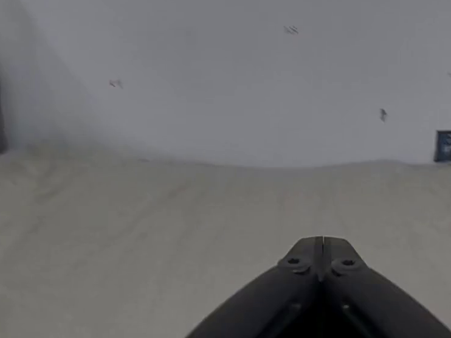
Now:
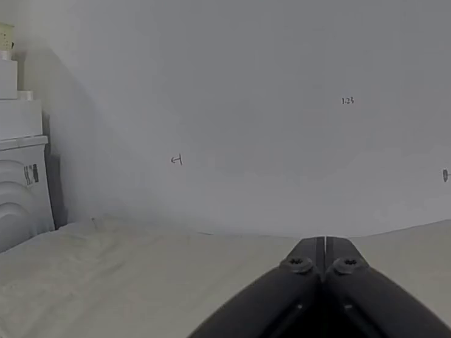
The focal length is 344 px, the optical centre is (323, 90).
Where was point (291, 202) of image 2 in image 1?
[228, 129]
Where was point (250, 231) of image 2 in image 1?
[187, 158]
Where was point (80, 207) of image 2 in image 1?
[18, 131]
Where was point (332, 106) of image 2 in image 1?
[276, 35]
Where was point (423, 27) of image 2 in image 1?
out of view
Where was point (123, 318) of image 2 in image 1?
[57, 242]
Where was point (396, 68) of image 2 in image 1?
[344, 4]
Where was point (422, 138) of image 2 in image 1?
[363, 75]
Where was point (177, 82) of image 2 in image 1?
[121, 3]
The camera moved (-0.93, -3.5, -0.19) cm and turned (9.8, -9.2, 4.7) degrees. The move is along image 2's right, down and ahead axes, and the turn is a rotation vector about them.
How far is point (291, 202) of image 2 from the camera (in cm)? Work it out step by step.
Match in image 1: (228, 129)
Lens distortion: small
Without the rotation = (228, 129) rotated by (-9.8, 9.2, -4.7) degrees = (289, 194)
Shift in y = 194 − 202 = -8 px, too small to triangulate
Estimated depth ≈ 116.6 cm
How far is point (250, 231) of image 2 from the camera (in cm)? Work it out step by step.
Match in image 1: (187, 158)
Lens distortion: too large to triangulate
Estimated depth ≈ 116.5 cm
